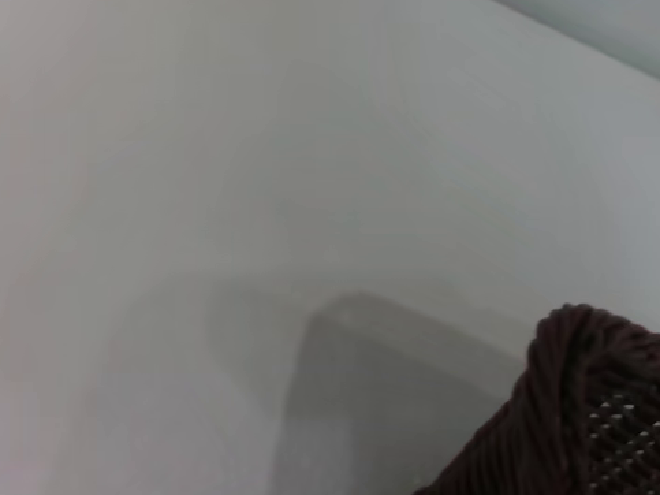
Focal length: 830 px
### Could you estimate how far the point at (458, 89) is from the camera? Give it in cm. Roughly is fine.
45

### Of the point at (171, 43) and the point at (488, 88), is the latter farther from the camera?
yes

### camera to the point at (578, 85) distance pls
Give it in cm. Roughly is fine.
51

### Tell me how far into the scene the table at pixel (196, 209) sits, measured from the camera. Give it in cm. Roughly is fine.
32

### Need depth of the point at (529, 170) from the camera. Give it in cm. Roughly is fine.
44

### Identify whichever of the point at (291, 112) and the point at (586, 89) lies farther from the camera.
point at (586, 89)

